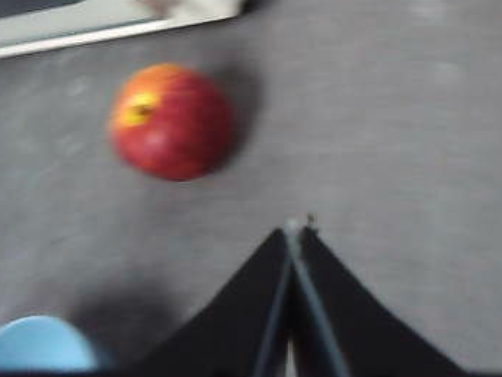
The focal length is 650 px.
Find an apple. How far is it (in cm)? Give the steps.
Pixel: (172, 122)
Edge pixels: (114, 103), (233, 143)
Span in pixels = √((233 - 114)² + (143 - 103)²) = 126 px
True span ≈ 8.0 cm
Depth = focal length · true span / span in pixels = 650 · 8.0 / 126 = 41.3 cm
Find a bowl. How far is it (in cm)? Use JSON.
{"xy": [29, 345], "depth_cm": 40.7}
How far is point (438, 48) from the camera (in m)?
0.400
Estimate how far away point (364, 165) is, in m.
0.393
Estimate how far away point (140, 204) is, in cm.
46.5
